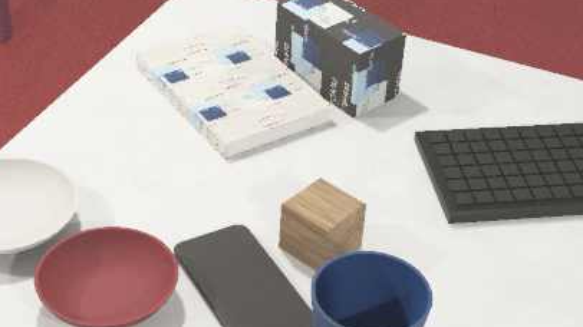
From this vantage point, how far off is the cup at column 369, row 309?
82 cm
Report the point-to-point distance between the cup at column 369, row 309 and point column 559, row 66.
185 cm
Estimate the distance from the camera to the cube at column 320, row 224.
89 cm
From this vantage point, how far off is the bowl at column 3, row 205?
96 cm
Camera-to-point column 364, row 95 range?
109 cm
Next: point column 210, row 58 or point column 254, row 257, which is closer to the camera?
Point column 254, row 257
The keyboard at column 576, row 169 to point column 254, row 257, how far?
34 cm
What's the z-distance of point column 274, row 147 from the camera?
105 cm
